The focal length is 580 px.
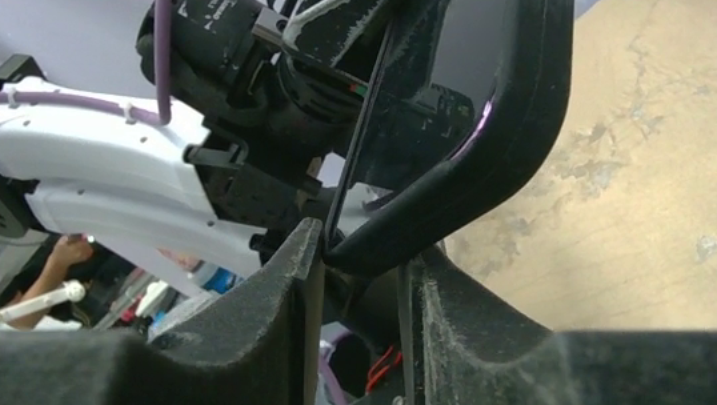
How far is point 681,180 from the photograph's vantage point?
0.367m

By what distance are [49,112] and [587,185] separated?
38.7cm

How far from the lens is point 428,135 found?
10.4 cm

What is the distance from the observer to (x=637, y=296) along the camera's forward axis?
13.59 inches

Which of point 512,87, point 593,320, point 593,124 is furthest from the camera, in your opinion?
point 593,124

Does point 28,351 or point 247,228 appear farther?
point 247,228

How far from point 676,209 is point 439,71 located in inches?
12.09

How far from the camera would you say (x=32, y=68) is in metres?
0.432

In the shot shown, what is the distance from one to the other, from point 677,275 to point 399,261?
28.1 cm

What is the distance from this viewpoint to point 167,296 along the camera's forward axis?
1.251 metres

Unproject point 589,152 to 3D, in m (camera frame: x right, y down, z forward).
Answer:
(0.182, -0.040, 0.451)

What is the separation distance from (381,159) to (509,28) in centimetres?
4.5

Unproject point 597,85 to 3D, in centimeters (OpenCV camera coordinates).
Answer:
(20.8, -10.2, 49.4)

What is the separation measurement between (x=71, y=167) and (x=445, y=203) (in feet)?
1.228

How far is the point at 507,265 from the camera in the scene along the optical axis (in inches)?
17.77

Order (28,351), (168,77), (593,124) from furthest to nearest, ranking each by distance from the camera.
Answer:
(593,124) > (168,77) > (28,351)

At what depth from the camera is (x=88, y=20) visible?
640mm

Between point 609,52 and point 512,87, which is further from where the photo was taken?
point 609,52

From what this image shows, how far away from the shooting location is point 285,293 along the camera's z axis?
94mm

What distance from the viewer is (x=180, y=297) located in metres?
1.169

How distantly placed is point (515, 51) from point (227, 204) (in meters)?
0.301

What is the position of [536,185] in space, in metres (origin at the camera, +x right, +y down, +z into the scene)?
(0.148, -0.014, 0.479)

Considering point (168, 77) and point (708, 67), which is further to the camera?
point (708, 67)
